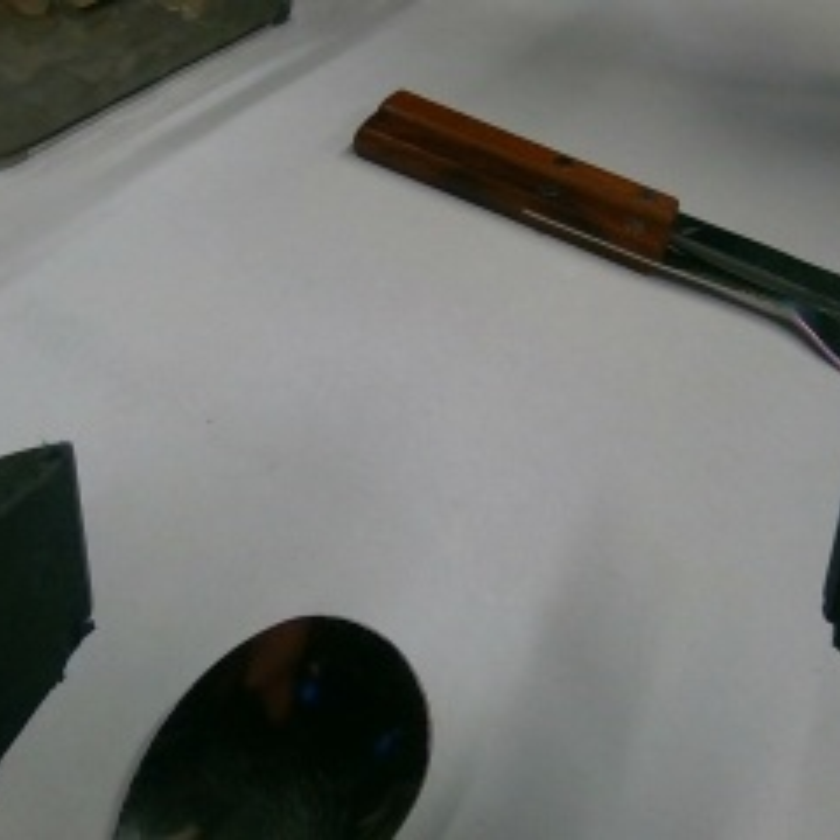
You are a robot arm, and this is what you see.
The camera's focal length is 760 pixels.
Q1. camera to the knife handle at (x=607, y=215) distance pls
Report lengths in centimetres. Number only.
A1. 21.8

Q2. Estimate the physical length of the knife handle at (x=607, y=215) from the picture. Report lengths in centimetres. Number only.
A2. 9.6

